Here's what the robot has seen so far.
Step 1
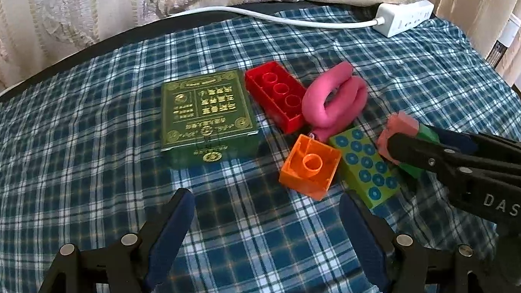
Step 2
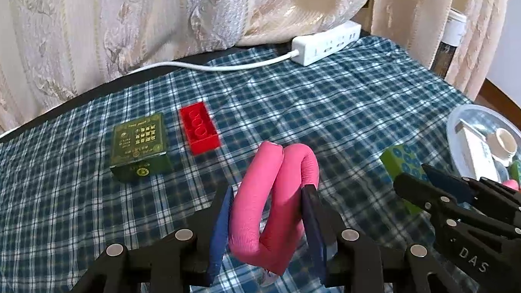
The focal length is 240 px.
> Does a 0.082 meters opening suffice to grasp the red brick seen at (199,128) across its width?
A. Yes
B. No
A
